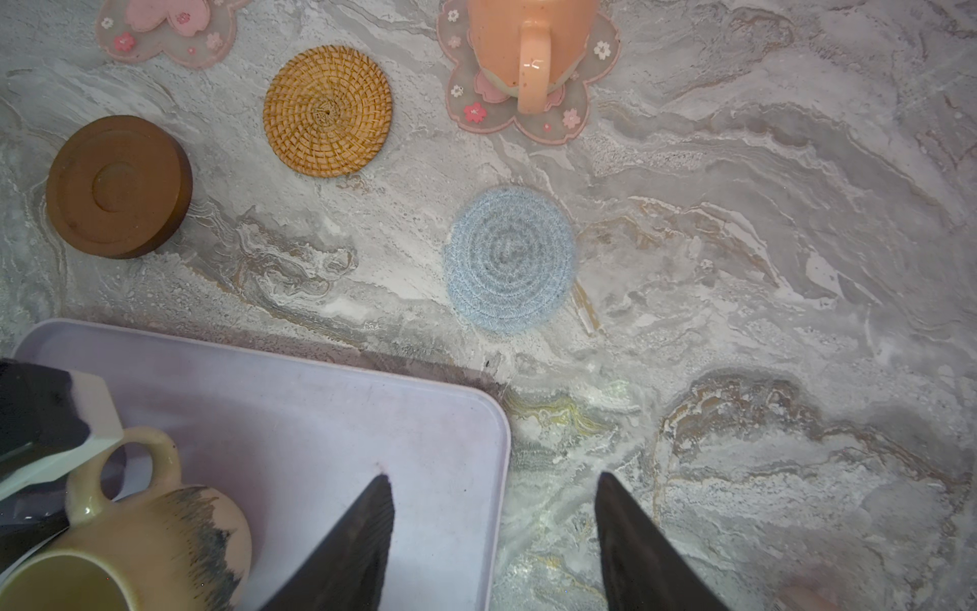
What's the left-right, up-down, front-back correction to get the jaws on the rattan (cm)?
13.7 centimeters left, 9.1 centimeters up and 25.6 centimeters forward, gripper frame.
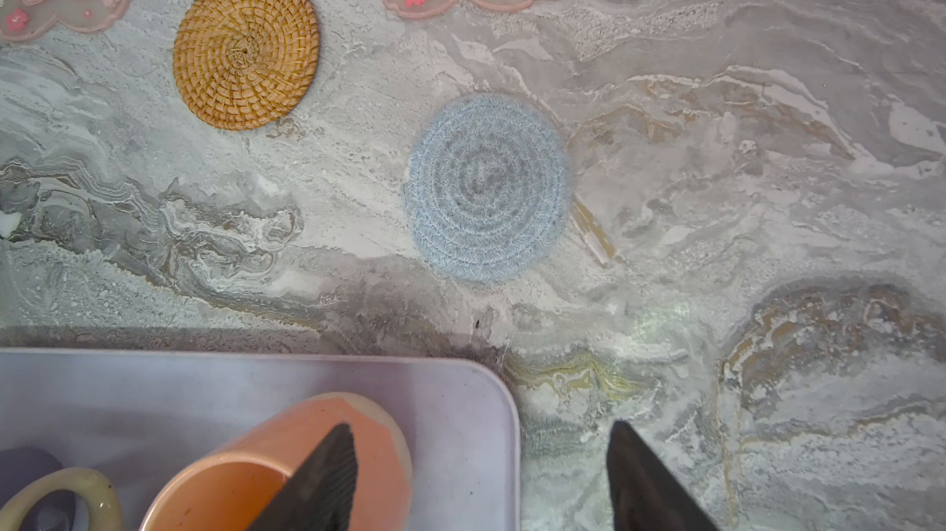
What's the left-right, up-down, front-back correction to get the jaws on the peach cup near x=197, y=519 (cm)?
12.3 centimeters left, 10.2 centimeters down and 4.0 centimeters forward, gripper frame.
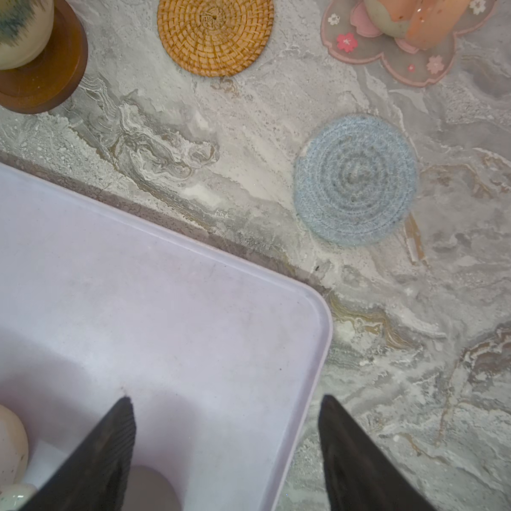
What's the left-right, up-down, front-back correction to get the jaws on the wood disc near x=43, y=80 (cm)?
16.7 centimeters left, 10.1 centimeters up and 23.7 centimeters forward, gripper frame.
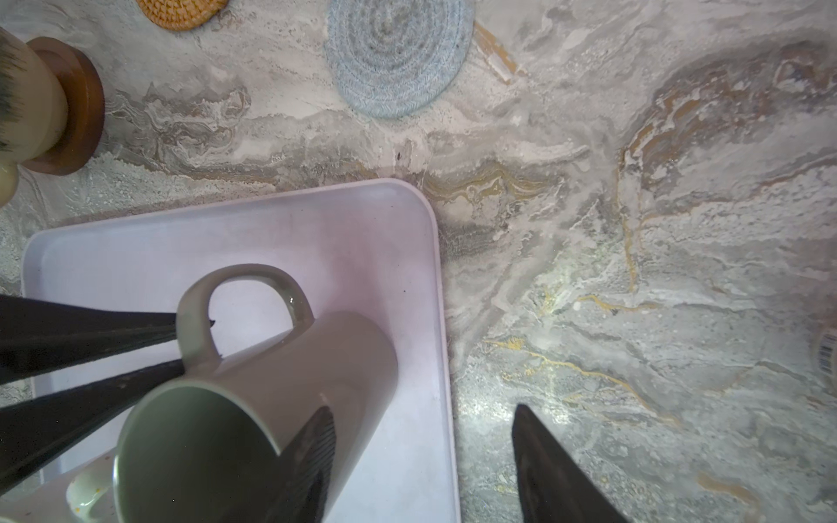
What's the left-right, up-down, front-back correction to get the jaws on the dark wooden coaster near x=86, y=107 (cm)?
28.4 centimeters left, 8.2 centimeters up and 21.0 centimeters forward, gripper frame.
